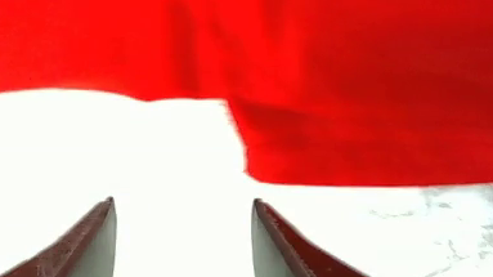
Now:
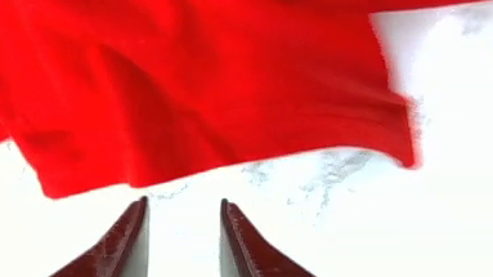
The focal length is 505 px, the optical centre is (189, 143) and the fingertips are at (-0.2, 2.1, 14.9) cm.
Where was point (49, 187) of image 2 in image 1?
[259, 168]
